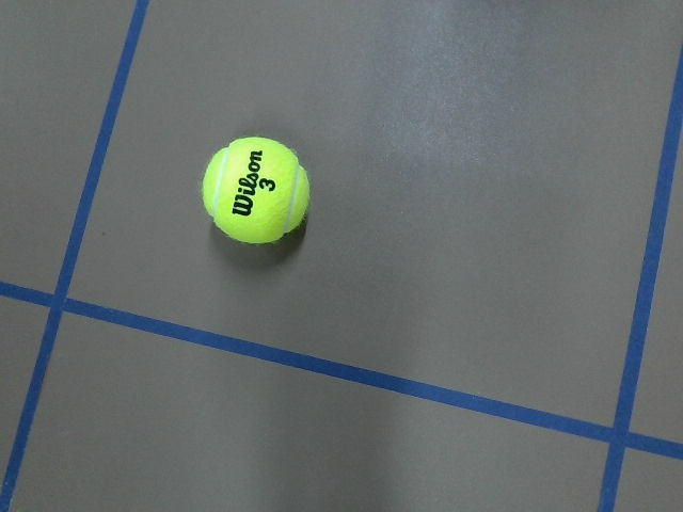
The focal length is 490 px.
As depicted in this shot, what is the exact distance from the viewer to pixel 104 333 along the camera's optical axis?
0.361 metres

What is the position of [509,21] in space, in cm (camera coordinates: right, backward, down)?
(12.1, -35.5, -16.8)

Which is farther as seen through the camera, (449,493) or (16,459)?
(16,459)

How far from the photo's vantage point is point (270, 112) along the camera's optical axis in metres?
0.366

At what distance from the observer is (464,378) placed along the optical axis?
1.099 feet

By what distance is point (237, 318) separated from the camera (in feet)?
1.159

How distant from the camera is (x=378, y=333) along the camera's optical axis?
1.126 feet

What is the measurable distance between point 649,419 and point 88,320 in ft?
1.299

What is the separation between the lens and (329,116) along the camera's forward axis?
361mm

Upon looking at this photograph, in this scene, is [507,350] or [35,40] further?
[35,40]

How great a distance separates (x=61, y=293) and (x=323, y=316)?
7.80 inches

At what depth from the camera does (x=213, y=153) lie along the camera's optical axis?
1.204 feet

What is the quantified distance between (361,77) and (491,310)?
0.192 m

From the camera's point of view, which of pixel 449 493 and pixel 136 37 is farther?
pixel 136 37

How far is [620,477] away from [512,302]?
0.131 m

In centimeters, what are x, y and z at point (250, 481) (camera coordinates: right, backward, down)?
(-6.4, -34.1, 15.8)

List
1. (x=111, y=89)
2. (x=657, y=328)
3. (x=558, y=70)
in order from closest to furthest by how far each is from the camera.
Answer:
(x=657, y=328), (x=558, y=70), (x=111, y=89)

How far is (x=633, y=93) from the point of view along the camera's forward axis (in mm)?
342

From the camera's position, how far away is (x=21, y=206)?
376mm

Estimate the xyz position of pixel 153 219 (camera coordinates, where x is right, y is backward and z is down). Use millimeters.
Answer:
(-140, -366, -26)

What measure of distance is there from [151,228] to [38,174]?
4.00 inches

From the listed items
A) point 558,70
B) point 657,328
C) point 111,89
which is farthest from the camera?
point 111,89

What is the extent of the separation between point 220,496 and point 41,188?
266mm
